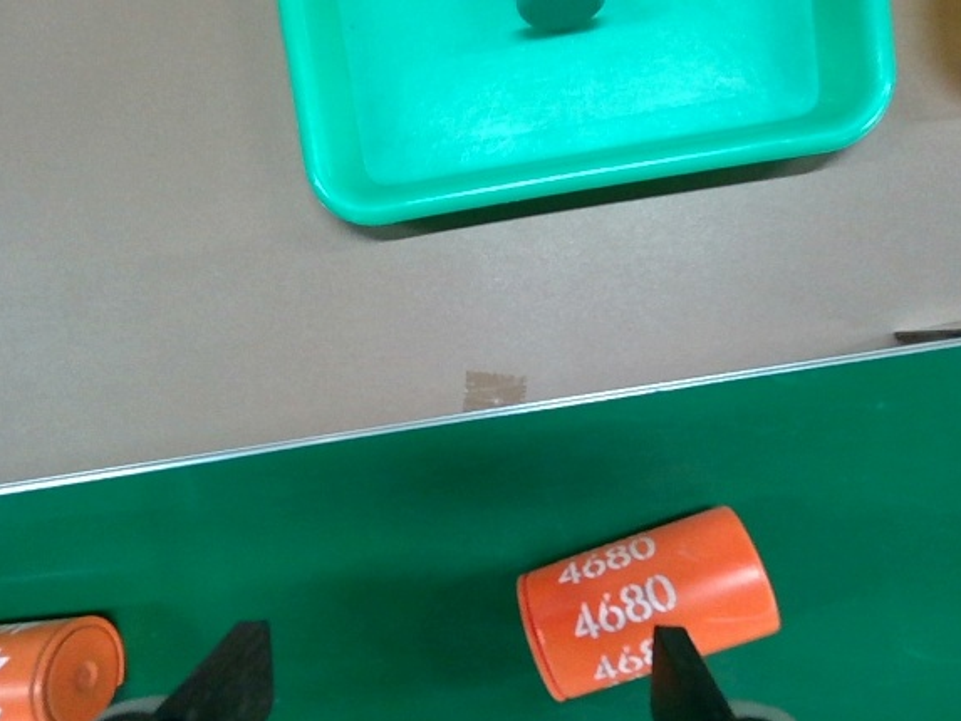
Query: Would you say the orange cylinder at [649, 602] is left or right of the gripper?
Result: Right
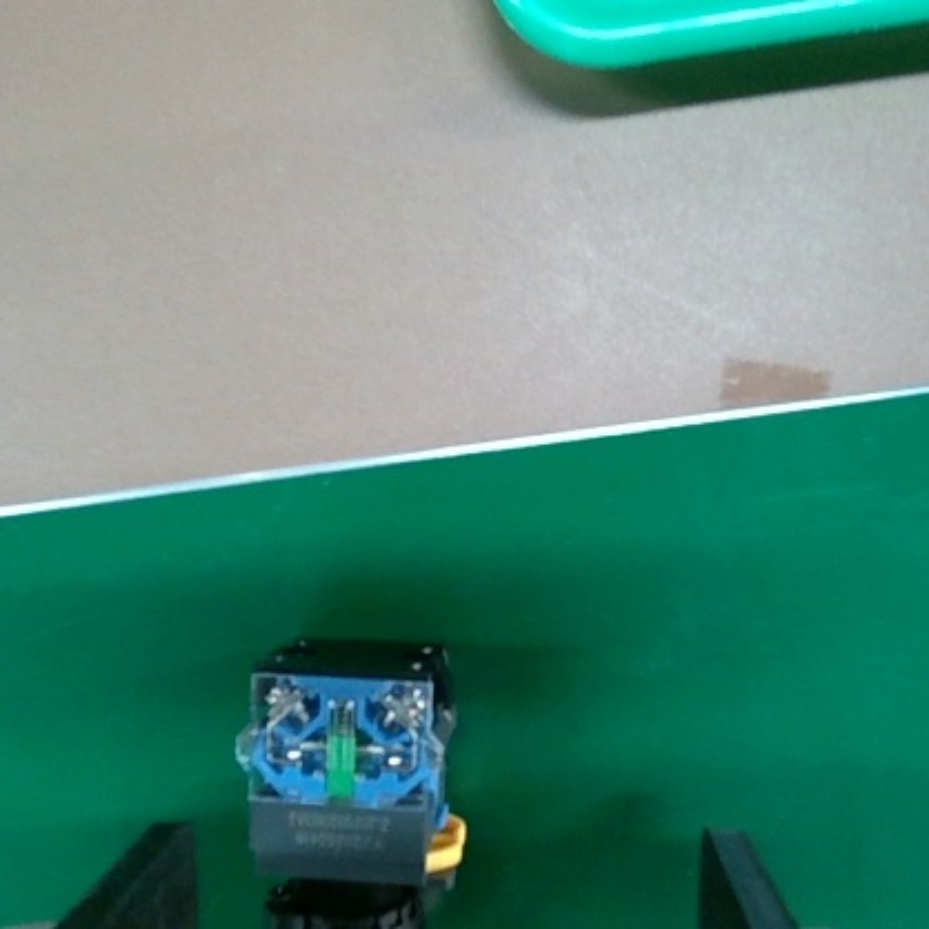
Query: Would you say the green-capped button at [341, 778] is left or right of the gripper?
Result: Left
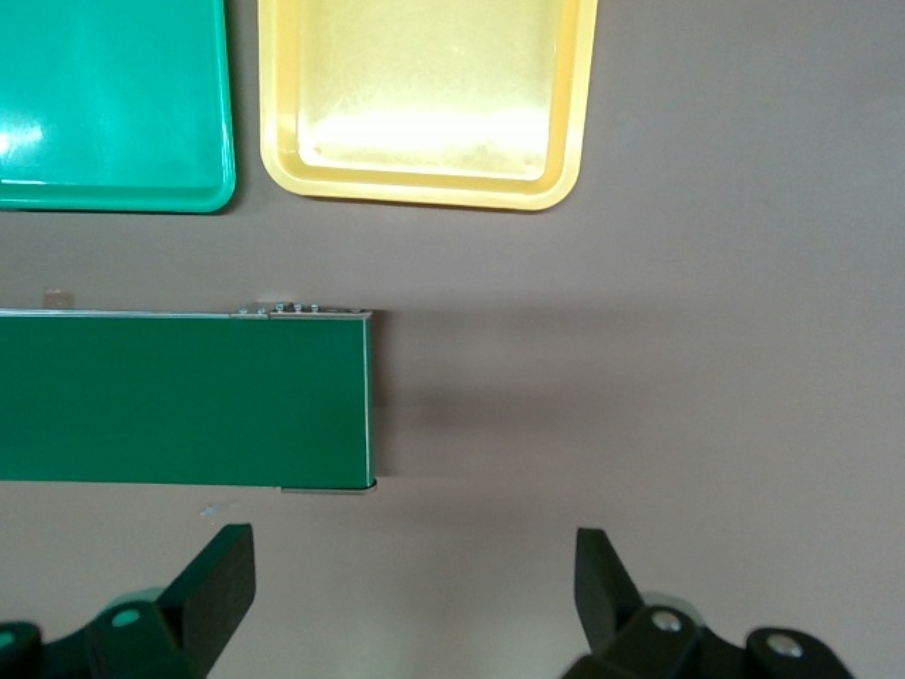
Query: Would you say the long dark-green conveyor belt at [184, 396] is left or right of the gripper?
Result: Left
